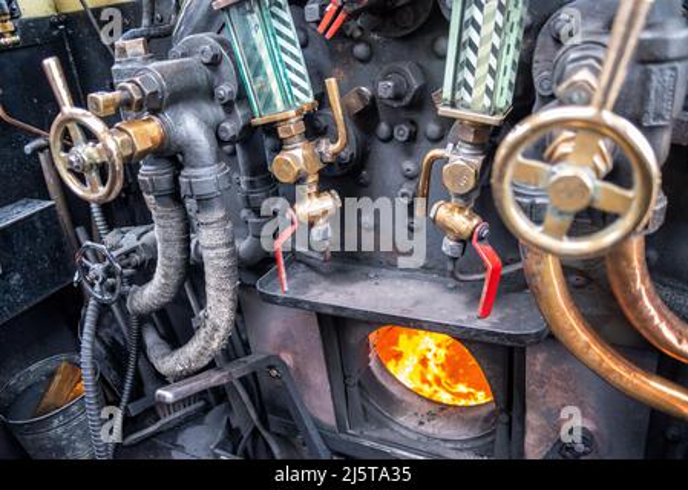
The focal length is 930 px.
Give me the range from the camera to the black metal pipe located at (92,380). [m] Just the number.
1.94

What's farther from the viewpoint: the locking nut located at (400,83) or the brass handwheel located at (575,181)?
locking nut

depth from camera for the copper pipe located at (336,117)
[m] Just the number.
1.62

